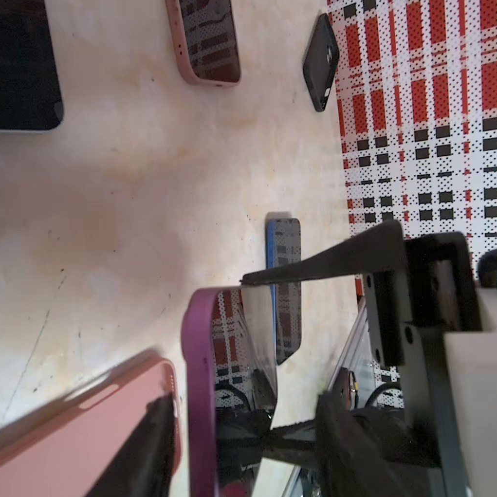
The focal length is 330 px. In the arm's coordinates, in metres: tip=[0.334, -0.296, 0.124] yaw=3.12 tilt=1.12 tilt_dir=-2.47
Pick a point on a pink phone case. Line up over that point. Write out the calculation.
Pink phone case: pixel (49, 443)
Where the gripper would land: (35, 365)
Gap right in the image ≈ 0.011 m
Gap up in the image ≈ -0.036 m
Image right, in the arm's axes = (cos(yaw), sin(yaw)) = (cos(3.12), sin(3.12)) = (-1.000, 0.022)
Image up, in the arm's axes = (-sin(yaw), cos(yaw)) = (-0.022, -1.000)
Move = gap right × image right + gap up × image up = 0.011 × (-1.000, 0.022) + (-0.036) × (-0.022, -1.000) = (-0.010, 0.036) m
Goal = tip + move = (0.334, -0.296) + (-0.010, 0.036) = (0.324, -0.260) m
Distance to move = √((-0.010)² + 0.036²) = 0.037 m
Already lined up (within 0.02 m)? 0.037 ≥ 0.02, so no
